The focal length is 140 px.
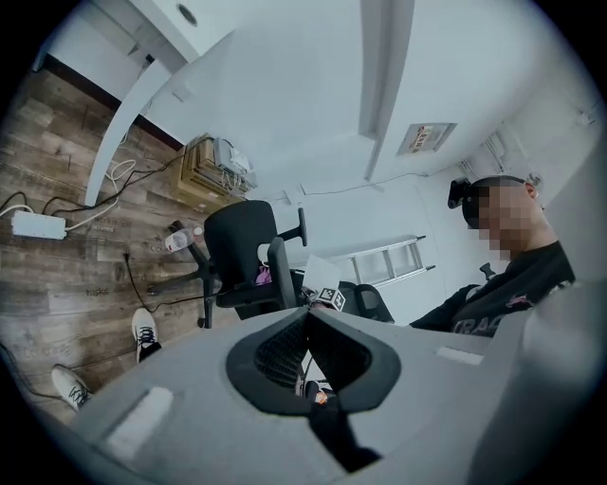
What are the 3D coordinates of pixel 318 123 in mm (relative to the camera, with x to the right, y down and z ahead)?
(93, -792, 840)

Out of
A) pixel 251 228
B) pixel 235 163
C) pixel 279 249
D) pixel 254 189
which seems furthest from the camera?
pixel 254 189

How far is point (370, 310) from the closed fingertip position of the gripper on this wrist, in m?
0.803

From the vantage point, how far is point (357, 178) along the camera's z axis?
5.039ft

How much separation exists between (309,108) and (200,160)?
2.350ft

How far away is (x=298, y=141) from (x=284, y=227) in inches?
38.79

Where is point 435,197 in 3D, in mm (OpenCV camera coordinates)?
(1675, -515, 1425)

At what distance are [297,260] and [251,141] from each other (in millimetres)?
1259

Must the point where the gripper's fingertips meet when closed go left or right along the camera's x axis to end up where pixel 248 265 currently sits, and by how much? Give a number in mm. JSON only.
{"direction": "left", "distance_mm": 207}

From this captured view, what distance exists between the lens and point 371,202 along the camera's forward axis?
1560mm

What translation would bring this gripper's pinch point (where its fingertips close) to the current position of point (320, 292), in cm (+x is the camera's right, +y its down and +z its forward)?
(5.0, 15.2, 40.8)

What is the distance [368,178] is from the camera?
4.897 feet

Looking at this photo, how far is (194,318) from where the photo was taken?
24.43 inches

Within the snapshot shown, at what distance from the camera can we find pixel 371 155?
119.4 centimetres

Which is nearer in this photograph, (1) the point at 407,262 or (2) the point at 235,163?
(2) the point at 235,163

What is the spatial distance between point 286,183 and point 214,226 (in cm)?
113.3

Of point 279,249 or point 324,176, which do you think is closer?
point 279,249

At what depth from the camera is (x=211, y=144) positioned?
26.28 inches

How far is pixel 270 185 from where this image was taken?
4.439 ft

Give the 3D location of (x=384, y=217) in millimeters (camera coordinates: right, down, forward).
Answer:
(918, -234, 1522)

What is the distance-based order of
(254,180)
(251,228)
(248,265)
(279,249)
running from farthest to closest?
1. (254,180)
2. (251,228)
3. (248,265)
4. (279,249)

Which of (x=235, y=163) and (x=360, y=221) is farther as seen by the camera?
(x=360, y=221)

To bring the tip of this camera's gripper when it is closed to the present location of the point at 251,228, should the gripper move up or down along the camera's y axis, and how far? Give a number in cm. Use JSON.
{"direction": "up", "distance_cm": 9.1}

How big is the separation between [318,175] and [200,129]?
1074 mm

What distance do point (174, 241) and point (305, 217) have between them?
1309 mm

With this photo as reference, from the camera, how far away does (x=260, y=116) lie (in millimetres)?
694

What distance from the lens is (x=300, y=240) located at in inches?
65.52
